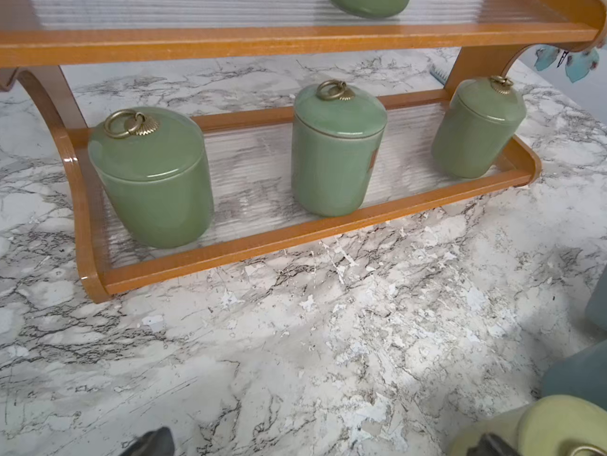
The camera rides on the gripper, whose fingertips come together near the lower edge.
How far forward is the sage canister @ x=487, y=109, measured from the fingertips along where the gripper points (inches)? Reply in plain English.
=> For the fingertips to be even with the sage canister @ x=487, y=109, the arm must advance 11 in.
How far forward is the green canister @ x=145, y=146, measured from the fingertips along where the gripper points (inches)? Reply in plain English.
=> For the fingertips to be even with the green canister @ x=145, y=146, the arm must advance 6 in.
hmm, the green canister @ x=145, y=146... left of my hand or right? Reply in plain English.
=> To line up with the green canister @ x=145, y=146, the gripper must shift left.
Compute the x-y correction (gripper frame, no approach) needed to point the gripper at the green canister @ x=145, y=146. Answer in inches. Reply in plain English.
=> In the tool frame, pointing the fingers straight at the green canister @ x=145, y=146 calls for a shift of 5 in left and 2 in up.
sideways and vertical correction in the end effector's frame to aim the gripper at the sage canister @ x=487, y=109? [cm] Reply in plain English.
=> To line the gripper up with the sage canister @ x=487, y=109 in its own frame, it should move 17 cm right and 7 cm up.
